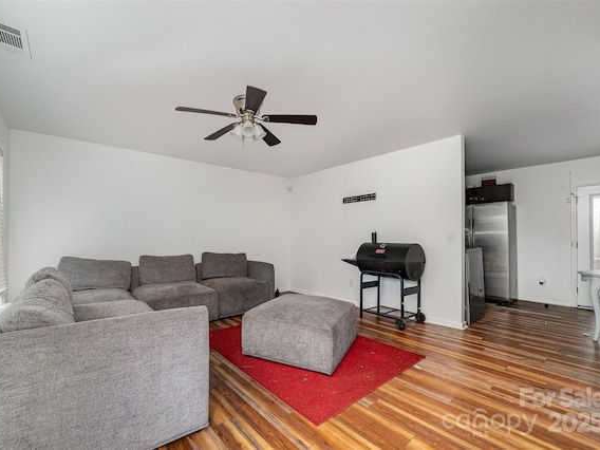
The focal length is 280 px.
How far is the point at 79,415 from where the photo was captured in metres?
1.24

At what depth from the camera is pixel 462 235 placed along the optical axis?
3.55 metres

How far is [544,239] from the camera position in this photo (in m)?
4.99

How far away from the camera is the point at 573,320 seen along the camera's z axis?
3944mm

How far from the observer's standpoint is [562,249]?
480cm

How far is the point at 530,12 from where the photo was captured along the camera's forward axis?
63.6 inches

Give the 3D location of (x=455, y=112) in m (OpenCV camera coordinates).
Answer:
(1.60, -1.16, 2.90)

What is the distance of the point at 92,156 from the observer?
3711 millimetres

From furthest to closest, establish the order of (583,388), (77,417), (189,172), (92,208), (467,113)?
(189,172), (92,208), (467,113), (583,388), (77,417)

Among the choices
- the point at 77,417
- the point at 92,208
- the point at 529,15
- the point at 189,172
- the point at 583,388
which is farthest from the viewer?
the point at 189,172

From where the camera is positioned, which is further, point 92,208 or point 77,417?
point 92,208

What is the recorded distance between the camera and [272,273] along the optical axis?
4529 millimetres

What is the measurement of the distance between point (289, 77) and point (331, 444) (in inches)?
98.0

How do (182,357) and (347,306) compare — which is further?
(347,306)

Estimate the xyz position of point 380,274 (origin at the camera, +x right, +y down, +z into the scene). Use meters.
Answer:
(1.08, 0.66, 3.75)

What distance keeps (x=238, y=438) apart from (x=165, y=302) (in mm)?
2168

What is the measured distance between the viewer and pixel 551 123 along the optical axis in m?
3.19

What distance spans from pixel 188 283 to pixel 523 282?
19.0ft

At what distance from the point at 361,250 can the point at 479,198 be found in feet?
9.43

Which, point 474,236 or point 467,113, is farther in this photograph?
point 474,236

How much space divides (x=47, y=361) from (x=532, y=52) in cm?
337

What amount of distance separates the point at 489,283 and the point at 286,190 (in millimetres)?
4147

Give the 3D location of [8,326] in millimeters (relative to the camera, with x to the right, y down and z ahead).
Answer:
(-1287, 450, 1168)
